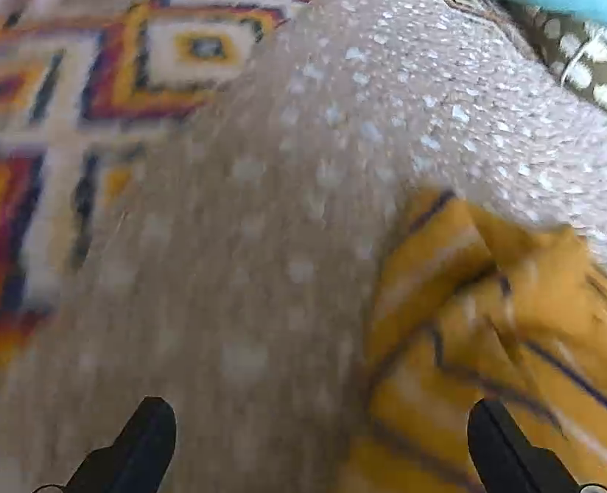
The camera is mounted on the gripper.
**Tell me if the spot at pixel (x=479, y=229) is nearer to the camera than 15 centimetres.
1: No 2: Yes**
1

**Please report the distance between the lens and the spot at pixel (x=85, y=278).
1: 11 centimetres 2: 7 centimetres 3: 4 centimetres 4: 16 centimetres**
4

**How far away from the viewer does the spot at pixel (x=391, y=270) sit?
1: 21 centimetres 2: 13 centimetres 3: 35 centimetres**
1

